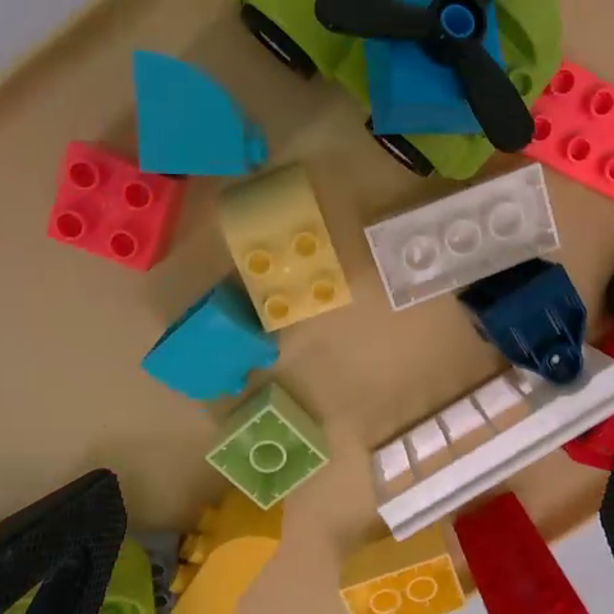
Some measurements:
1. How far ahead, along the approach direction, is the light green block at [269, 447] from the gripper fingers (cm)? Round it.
Looks like 8 centimetres.
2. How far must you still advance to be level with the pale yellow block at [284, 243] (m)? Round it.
0.09 metres.
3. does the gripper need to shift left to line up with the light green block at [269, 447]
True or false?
True
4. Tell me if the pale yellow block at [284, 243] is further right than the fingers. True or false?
False
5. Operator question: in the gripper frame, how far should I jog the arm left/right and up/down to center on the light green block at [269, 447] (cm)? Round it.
You'd move 4 centimetres left and 6 centimetres down.
